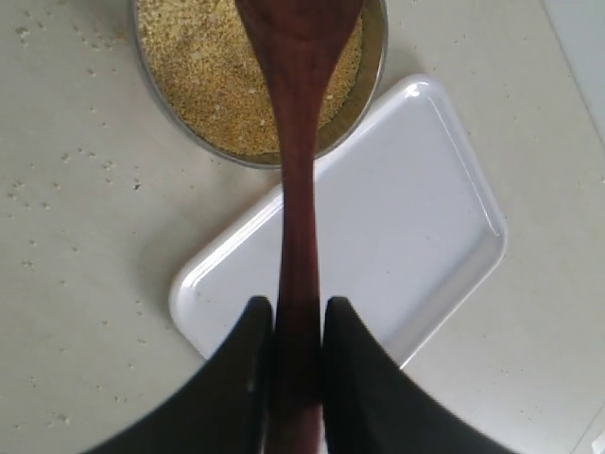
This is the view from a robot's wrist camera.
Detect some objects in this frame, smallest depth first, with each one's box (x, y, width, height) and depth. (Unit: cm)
- golden grain: [139, 0, 223, 154]; 24.3 cm
- metal bowl: [130, 0, 258, 169]; 26.6 cm
- white plastic tray: [170, 76, 337, 289]; 38.3 cm

